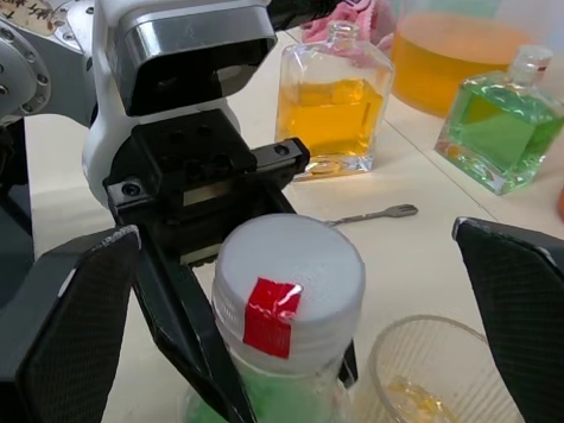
Now find how far the long spoon at (372, 213) is from pixel (353, 204). (Unit: cm)
1.9cm
What depth would a depth sensor at the camera report for pixel (360, 109)? (Unit: cm)
43.1cm
What distance separates pixel (223, 316) from the camera? (Unit: cm)
12.0cm
If I'm looking through this camera, how far away is the long spoon at (372, 213)? (Unit: cm)
43.4cm
Does pixel (353, 204) or pixel (328, 317) sit farther from the camera?
pixel (353, 204)
which is nearer, pixel (400, 151) or pixel (419, 391)
pixel (419, 391)
